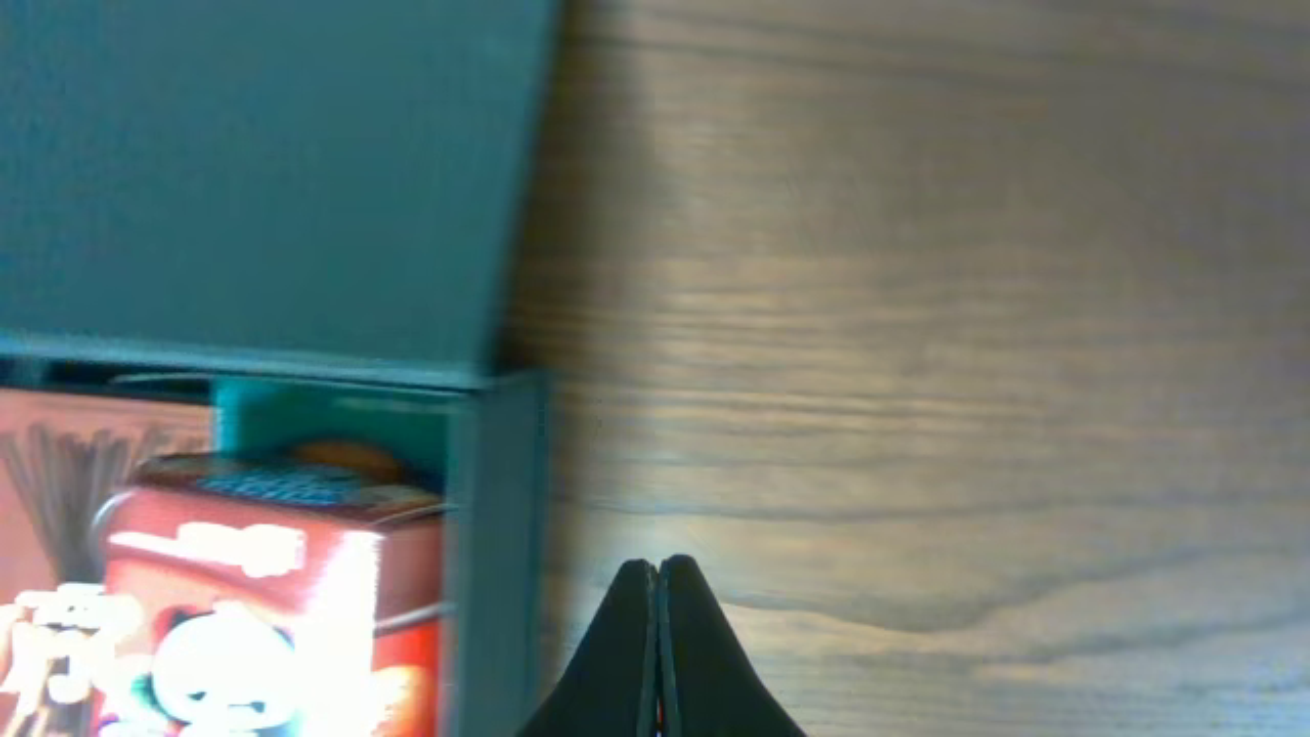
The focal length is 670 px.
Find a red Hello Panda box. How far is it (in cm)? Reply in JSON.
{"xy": [275, 555], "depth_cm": 14.7}
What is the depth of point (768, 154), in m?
0.212
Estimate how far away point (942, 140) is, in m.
0.209
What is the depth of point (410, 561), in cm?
15.3
